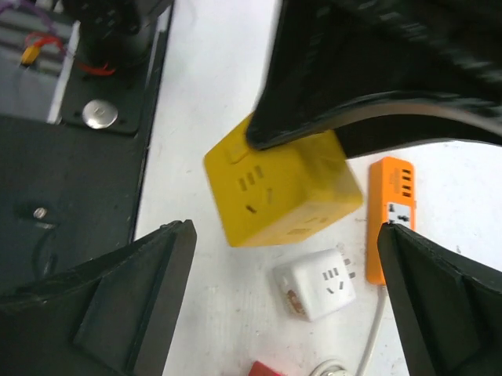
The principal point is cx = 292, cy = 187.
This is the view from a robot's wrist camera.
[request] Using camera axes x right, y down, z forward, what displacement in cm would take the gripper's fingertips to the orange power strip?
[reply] (12.3, 0.7, 26.4)
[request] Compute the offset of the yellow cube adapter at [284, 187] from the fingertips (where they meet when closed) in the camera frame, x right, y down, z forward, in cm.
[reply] (-0.1, -1.8, 1.0)
